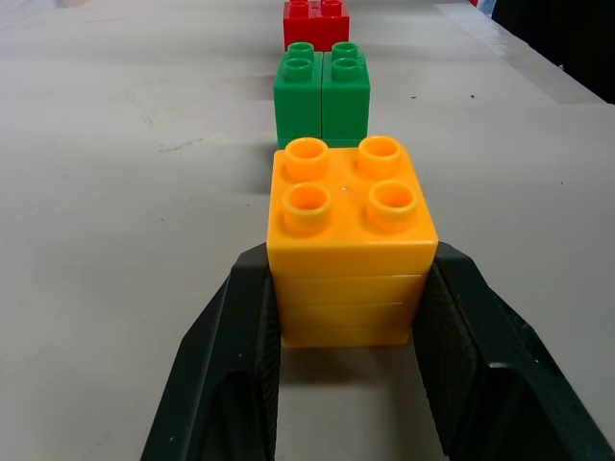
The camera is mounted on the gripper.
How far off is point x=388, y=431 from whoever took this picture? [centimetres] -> Approximately 7.8 centimetres.
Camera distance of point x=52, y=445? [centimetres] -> The depth is 7.8 centimetres.
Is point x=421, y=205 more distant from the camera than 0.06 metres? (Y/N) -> Y
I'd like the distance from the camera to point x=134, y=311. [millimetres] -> I'd say 100 millimetres.
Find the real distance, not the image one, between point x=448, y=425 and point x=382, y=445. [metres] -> Roughly 0.014 metres.
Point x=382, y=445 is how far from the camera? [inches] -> Around 3.0 inches.
